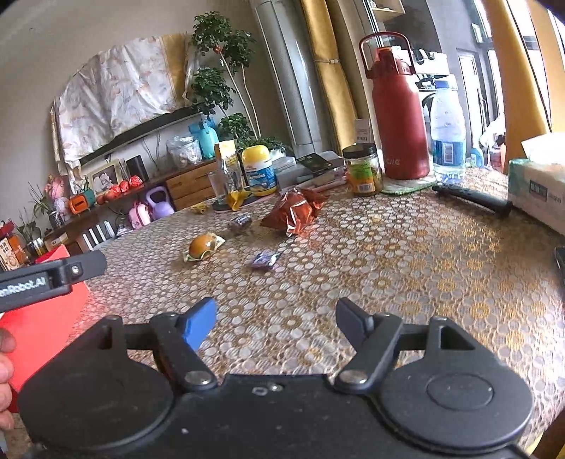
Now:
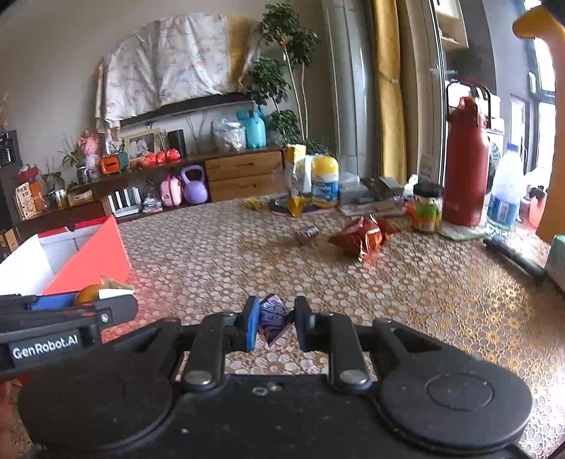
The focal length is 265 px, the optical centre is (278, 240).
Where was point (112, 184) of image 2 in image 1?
[84, 222]
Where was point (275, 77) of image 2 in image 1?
[217, 85]
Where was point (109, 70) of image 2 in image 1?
[60, 113]
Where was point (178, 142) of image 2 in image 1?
[138, 168]
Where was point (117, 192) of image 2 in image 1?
[90, 230]
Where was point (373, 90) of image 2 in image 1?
[316, 77]
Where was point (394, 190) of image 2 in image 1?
[332, 162]
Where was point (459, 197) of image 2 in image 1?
[397, 151]
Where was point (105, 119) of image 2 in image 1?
[65, 161]
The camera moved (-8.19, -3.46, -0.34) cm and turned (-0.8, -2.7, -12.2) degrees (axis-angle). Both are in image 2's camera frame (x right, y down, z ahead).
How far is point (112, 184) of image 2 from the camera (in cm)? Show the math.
Same point in image 1: (84, 222)
Lens distortion: too large to triangulate
Depth ≈ 162.6 cm
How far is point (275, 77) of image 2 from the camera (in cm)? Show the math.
Same point in image 1: (217, 85)
Lens distortion: too large to triangulate
Depth ≈ 142.7 cm
